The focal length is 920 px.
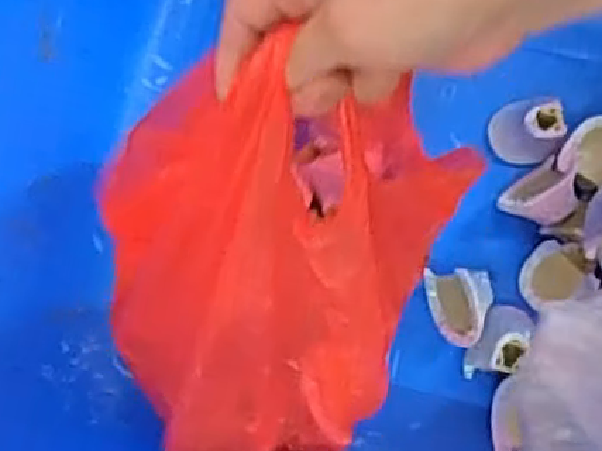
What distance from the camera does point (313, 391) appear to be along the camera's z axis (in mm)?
487

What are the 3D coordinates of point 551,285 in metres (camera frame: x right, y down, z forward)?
(0.166, 0.040, 0.612)

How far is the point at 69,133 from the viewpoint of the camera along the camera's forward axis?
1.997 feet

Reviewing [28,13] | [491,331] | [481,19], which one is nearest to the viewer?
[481,19]

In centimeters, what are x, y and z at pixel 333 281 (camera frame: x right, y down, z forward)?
(1.5, 2.5, 41.6)

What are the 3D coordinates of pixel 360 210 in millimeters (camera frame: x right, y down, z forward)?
(26, -6, 399)

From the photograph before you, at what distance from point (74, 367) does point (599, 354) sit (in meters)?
0.355

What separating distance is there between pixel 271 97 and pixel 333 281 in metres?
0.097

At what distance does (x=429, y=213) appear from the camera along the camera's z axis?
18.74 inches

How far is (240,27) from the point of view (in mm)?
354

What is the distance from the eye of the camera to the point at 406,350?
2.068 ft

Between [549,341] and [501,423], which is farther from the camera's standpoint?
[501,423]

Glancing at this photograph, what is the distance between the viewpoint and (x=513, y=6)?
31.8 cm

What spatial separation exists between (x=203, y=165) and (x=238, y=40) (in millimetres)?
65

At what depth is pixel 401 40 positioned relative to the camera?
32.0 centimetres

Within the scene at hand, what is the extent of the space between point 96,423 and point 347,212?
284 mm

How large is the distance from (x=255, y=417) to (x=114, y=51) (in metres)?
0.282

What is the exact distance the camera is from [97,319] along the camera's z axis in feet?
2.081

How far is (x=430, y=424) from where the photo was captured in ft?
2.026

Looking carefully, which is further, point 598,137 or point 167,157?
point 598,137

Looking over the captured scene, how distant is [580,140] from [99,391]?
0.369 meters

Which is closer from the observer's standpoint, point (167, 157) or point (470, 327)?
point (167, 157)

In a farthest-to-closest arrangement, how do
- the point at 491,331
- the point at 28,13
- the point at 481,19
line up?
the point at 491,331
the point at 28,13
the point at 481,19
